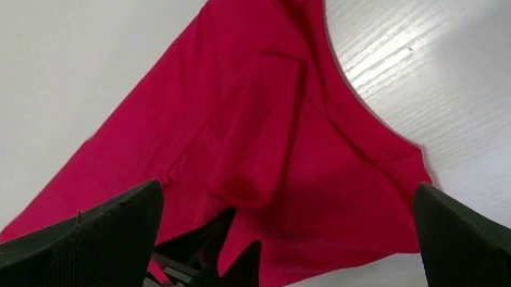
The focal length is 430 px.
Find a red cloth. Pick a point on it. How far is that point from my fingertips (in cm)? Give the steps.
Where the fingertips would meet: at (286, 189), depth ~ 14.9 cm
Red cloth: at (246, 119), depth ~ 36.0 cm
Forward = object depth - fingertip depth = 36.0 - 14.9 = 21.1 cm
Right of the fingertips ~ -4.2 cm
Down from the fingertips ~ -3.2 cm
Straight-line distance = sqrt(forward**2 + right**2 + down**2) = sqrt(21.1**2 + (-4.2)**2 + (-3.2)**2) = 21.8 cm
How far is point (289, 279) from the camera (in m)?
0.409
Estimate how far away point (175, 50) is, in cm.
38.4
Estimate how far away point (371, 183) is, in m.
0.328
